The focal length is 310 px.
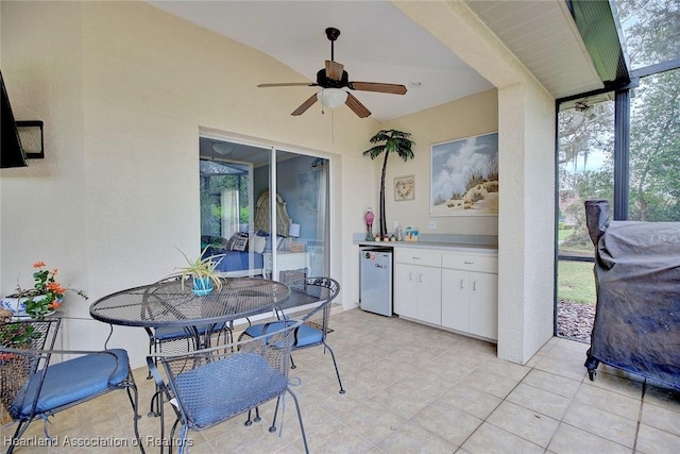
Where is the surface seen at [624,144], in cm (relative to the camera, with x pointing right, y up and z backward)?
(251, 73, -274)

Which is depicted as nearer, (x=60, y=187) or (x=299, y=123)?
(x=60, y=187)

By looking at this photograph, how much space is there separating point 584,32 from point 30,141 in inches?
162

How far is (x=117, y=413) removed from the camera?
203cm

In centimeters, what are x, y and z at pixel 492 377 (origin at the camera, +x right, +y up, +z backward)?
(119, -118, -242)

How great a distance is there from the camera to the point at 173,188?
2.78m

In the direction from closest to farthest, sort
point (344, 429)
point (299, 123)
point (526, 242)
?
point (344, 429), point (526, 242), point (299, 123)

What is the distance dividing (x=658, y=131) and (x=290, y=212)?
3656 millimetres

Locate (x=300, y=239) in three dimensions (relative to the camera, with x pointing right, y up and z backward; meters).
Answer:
(-0.54, -0.17, -4.18)

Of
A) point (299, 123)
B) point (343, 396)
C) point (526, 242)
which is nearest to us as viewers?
point (343, 396)

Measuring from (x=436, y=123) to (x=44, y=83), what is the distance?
388 cm

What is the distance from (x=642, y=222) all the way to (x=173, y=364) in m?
3.23

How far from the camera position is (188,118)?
285 cm

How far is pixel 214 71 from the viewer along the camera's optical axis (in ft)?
9.85

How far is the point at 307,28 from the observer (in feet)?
9.25

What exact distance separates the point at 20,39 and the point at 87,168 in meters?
1.20

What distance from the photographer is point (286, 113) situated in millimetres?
3582

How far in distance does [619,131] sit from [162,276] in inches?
167

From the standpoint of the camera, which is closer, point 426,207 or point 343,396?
point 343,396

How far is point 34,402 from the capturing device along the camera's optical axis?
1.33m

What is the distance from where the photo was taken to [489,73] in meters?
2.47

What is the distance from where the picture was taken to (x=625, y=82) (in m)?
2.70

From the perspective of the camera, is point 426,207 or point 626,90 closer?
point 626,90
